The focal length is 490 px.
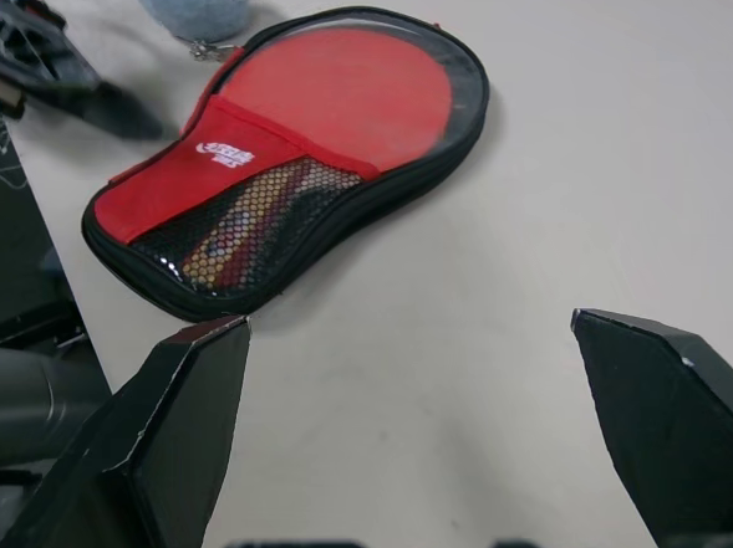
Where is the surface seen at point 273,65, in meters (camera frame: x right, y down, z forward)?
(-0.064, -0.143, 0.334)

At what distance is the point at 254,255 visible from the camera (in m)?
0.232

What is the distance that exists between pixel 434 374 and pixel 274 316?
82 millimetres

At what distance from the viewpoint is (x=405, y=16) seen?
36.9 centimetres

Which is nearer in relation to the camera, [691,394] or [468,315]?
[691,394]

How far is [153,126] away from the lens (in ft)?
1.034

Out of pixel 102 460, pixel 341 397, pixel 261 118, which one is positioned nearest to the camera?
pixel 102 460

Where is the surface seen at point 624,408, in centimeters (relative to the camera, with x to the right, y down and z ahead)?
(4.4, 2.3, 8.5)

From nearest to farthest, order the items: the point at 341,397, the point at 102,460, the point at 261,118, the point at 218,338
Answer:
the point at 102,460 < the point at 218,338 < the point at 341,397 < the point at 261,118

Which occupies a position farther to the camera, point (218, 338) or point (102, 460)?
point (218, 338)

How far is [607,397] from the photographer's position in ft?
0.296

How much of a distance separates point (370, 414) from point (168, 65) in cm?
29.2

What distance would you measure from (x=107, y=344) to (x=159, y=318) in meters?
0.026

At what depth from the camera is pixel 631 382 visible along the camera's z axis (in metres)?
0.083

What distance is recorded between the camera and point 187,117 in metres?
0.323

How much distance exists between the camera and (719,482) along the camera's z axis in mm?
64

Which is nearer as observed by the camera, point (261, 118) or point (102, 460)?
point (102, 460)

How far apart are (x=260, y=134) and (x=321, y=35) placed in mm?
121

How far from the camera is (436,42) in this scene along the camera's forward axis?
0.355 metres

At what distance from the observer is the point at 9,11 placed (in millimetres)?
209

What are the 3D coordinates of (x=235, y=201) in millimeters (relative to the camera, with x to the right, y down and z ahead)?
(-67, -37, 251)

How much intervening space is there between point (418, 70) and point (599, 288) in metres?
0.189

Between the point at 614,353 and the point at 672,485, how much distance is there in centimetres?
2.3
